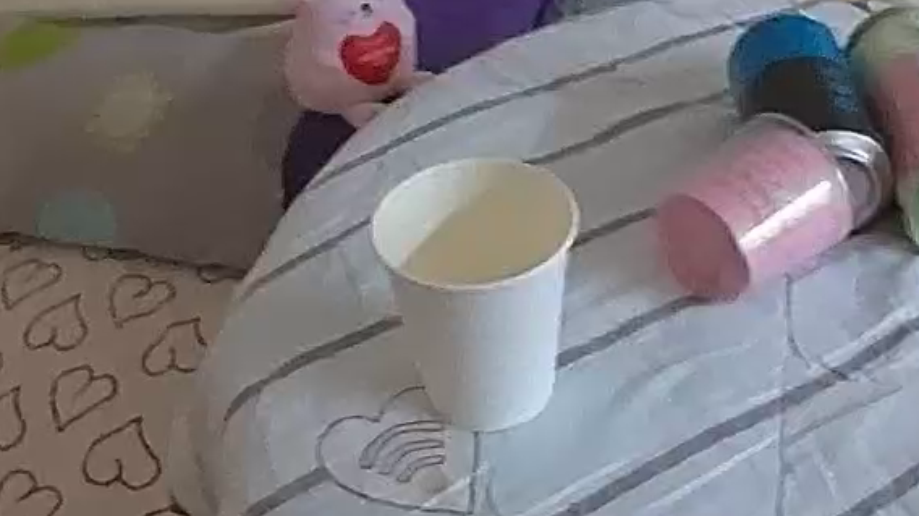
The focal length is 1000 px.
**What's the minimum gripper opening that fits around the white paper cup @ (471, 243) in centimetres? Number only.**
6.1

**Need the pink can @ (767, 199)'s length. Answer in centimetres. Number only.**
8.8

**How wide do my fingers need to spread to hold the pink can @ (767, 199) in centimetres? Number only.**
6.2

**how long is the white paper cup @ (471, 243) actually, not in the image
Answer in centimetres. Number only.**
10.1

